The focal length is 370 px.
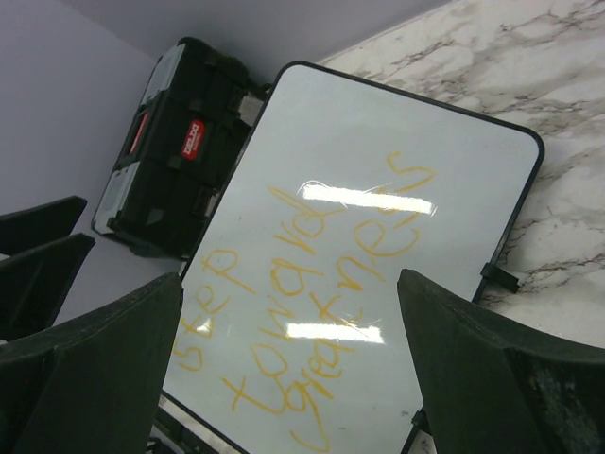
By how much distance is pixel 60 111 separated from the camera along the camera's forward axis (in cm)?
72.2

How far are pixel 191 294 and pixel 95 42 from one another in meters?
0.651

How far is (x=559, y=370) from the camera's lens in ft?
0.177

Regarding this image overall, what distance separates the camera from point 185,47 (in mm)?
690

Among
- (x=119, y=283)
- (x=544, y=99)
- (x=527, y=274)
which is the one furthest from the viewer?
(x=119, y=283)

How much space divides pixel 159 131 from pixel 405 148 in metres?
0.451

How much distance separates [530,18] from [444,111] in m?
0.194

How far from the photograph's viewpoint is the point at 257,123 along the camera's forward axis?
0.442 meters

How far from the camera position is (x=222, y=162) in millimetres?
711

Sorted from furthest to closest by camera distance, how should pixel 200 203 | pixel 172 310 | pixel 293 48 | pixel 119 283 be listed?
pixel 119 283 → pixel 293 48 → pixel 200 203 → pixel 172 310

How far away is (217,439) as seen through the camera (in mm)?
556

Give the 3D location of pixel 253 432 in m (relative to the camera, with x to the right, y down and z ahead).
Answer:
(-0.053, 0.212, 0.384)

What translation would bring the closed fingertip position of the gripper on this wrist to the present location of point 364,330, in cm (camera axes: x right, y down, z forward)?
(6.5, 8.1, 22.0)

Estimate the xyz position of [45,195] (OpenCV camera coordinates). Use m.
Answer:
(-0.498, -0.065, 0.704)

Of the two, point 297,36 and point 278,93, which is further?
point 297,36

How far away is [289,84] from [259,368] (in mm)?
322

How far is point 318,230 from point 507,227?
0.184 meters

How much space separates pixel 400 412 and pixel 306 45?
643 mm

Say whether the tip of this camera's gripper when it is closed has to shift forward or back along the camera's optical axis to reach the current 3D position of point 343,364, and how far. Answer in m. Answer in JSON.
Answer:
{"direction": "forward", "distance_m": 0.220}

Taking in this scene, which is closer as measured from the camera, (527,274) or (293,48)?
(527,274)

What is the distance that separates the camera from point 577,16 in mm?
403

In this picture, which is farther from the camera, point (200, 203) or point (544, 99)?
point (200, 203)

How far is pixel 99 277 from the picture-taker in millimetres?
769

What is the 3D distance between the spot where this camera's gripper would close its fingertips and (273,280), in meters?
0.260

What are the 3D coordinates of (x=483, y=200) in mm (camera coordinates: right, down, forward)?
(172, -27, 356)

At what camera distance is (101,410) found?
3.49 inches

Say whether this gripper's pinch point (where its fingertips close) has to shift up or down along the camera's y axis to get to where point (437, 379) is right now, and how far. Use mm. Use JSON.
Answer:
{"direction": "down", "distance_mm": 22}
